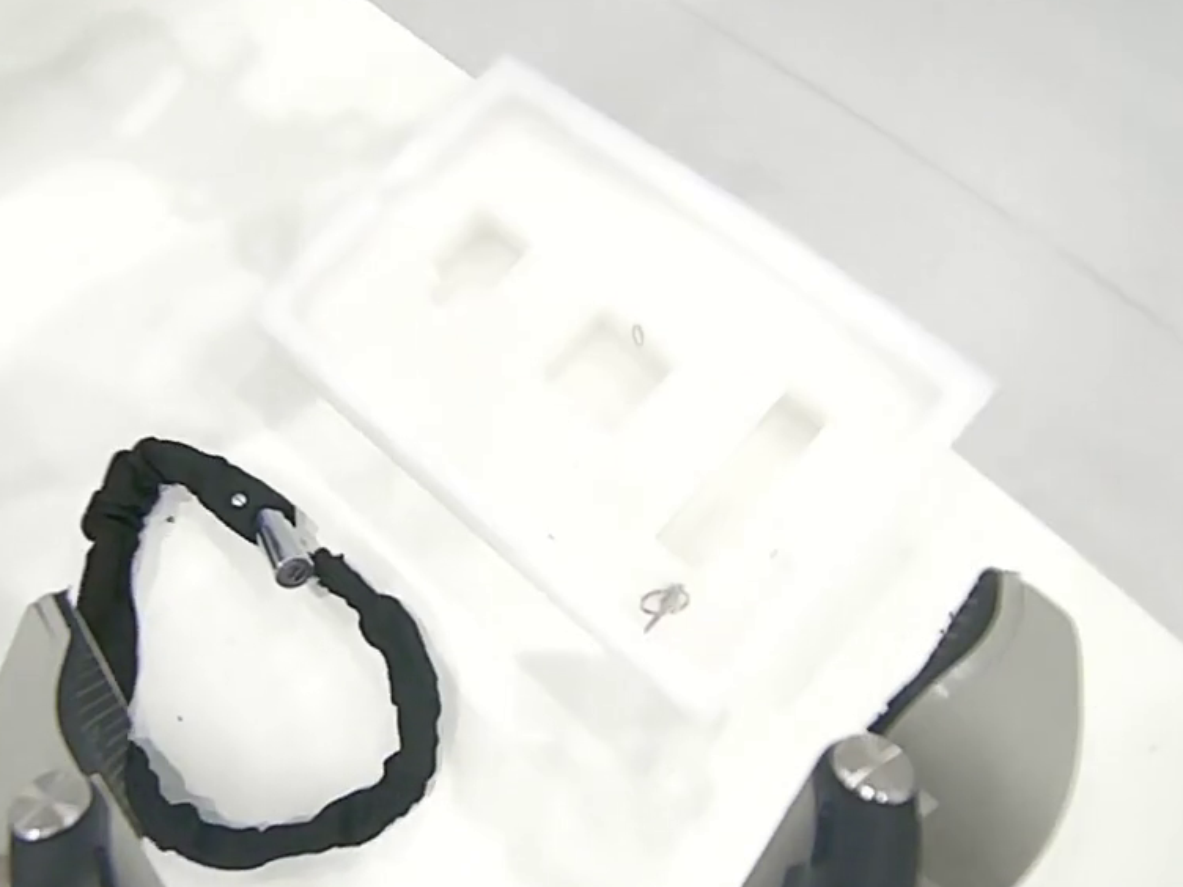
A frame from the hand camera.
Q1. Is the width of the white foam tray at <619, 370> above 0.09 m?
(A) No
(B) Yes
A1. (B)

